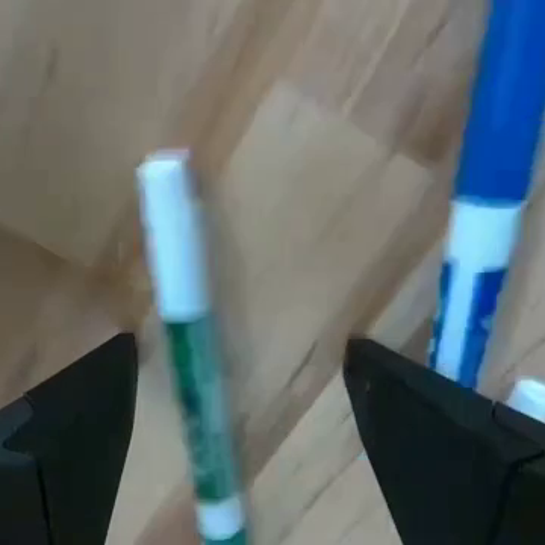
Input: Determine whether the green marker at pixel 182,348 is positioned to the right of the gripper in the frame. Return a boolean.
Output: False
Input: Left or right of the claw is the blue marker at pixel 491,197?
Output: Right
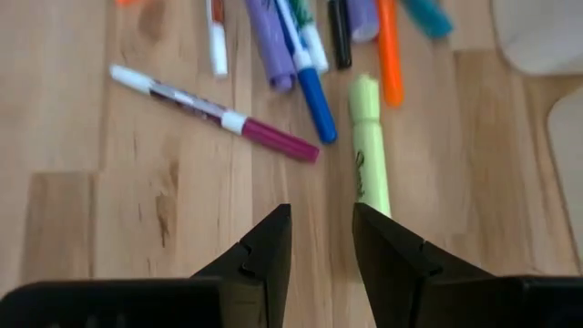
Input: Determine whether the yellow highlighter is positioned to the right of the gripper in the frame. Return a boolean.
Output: True
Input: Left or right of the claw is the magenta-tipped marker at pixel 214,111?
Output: Left
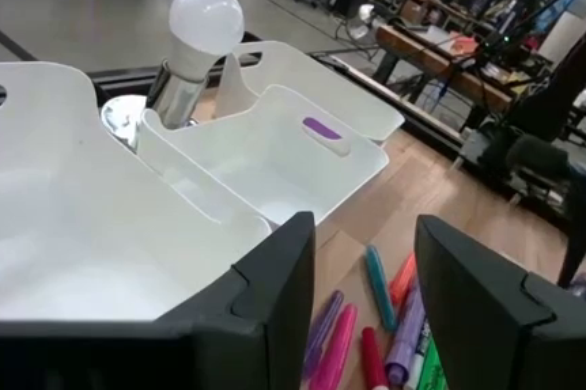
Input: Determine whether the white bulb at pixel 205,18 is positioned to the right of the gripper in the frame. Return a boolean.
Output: False
